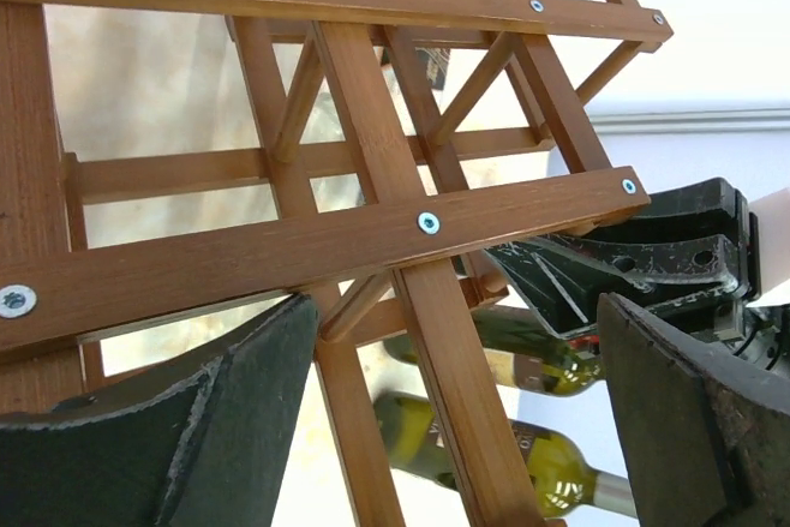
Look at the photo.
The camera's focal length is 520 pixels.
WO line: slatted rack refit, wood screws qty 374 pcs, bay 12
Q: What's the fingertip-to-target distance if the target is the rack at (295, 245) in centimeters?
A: 4.7
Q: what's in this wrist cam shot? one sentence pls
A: A brown wooden rack held together with silver screws fills most of the view, with green glass bottles behind it, dark gripper fingers at the bottom corners and another black gripper at the right.
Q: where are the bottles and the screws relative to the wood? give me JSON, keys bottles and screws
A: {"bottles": "behind the wooden slats", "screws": "in the wooden bars"}
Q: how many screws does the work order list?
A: 374 pcs
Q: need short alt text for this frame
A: Robot grippers at a wooden rack with wine bottles behind it.
